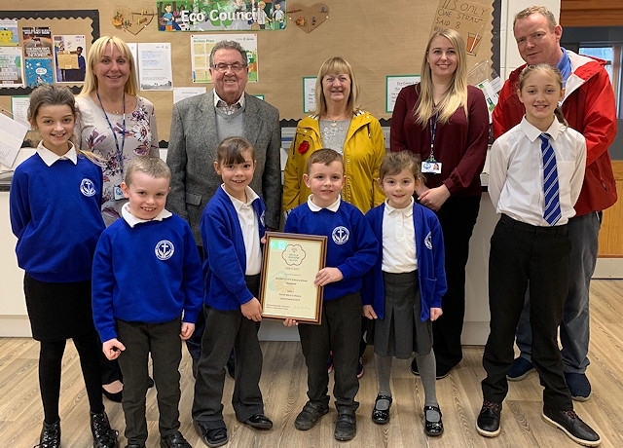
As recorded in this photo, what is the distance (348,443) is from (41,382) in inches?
47.3

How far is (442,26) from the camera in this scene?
3.30m

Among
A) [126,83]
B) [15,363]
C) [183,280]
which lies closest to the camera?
[183,280]

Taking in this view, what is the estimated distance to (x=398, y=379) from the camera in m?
2.73

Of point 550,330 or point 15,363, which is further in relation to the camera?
point 15,363

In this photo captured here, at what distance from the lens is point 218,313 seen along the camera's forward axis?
7.00ft

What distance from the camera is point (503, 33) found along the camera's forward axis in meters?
3.31

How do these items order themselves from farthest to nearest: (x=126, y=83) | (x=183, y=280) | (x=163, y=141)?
(x=163, y=141) → (x=126, y=83) → (x=183, y=280)

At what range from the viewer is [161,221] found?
196 centimetres

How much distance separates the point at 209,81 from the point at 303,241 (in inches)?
68.5

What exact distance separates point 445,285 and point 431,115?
2.59 feet

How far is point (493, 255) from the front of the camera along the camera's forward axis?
2.21 meters

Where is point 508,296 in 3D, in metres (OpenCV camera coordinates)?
(0.78, 0.29, 2.17)

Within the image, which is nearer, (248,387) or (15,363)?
(248,387)

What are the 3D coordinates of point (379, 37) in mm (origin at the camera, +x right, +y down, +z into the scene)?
(410, -1130, 3320)

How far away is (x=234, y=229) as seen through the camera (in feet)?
6.84

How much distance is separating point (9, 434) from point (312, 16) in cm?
268

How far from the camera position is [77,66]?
3438 mm

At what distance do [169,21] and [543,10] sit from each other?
2.15m

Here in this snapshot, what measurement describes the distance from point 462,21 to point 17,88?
2.80m

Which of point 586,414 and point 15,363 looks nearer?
point 586,414

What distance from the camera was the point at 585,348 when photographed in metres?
2.49

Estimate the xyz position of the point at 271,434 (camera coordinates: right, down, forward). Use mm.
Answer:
(-165, 859, 2232)
